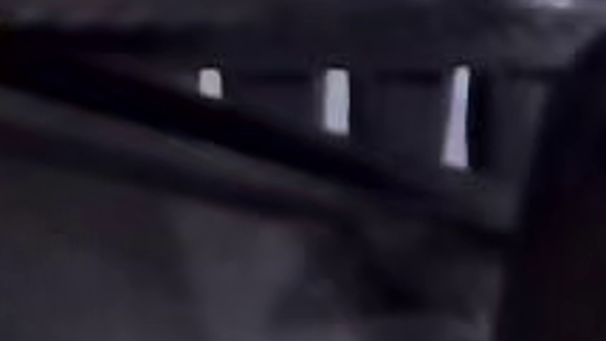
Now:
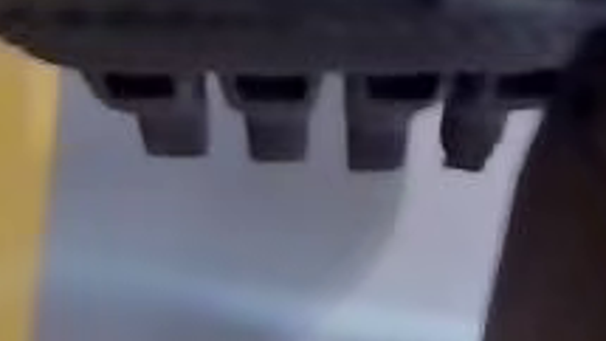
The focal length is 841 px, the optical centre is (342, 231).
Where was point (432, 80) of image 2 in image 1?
on the gripper
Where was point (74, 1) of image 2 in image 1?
on the gripper
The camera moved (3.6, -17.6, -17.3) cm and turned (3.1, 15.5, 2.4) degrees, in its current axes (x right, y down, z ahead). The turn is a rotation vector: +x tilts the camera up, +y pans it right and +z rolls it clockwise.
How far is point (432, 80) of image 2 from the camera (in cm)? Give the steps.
Same point in image 1: it moves with the camera, so can't triangulate
Depth ≈ 9.7 cm
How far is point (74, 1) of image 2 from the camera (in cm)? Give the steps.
Same point in image 1: it moves with the camera, so can't triangulate
Depth ≈ 6.1 cm
